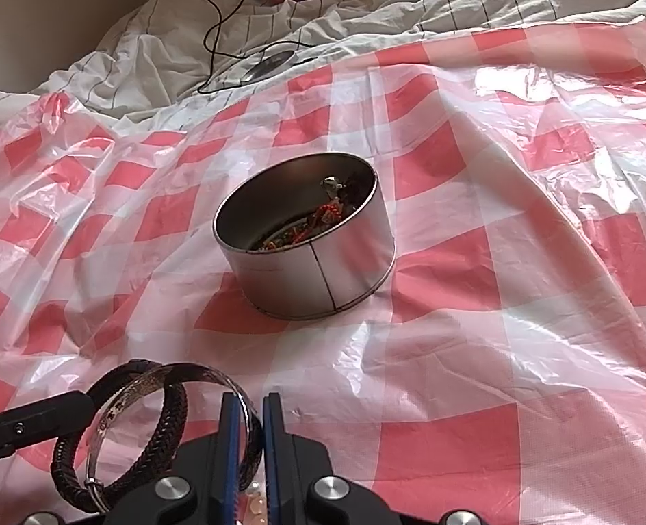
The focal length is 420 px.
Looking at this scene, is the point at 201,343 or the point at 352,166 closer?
the point at 201,343

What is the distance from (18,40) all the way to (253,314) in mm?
941

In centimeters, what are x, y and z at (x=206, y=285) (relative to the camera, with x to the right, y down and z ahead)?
(-7.7, 1.5, 27.0)

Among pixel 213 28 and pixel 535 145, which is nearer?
pixel 535 145

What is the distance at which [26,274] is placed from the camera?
356 mm

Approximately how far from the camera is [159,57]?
70.8 cm

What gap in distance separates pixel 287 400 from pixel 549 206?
0.162 metres

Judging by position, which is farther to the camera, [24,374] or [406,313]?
[24,374]

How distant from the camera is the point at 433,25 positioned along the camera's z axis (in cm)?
56.7

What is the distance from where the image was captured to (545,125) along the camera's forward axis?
10.98 inches

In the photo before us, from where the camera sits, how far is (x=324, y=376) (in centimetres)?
18.9

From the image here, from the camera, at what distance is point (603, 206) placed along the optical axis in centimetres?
19.5

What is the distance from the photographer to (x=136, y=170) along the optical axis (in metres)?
0.463

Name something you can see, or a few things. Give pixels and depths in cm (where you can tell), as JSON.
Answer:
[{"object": "round tin", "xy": [311, 257], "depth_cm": 20.2}, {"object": "silver bangle", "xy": [140, 387]}]

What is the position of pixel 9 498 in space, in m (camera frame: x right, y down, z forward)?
(-0.175, 0.134, 0.161)

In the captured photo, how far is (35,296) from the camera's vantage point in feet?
1.158

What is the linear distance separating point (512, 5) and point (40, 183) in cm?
70.3

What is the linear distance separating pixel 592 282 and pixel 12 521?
0.315 metres
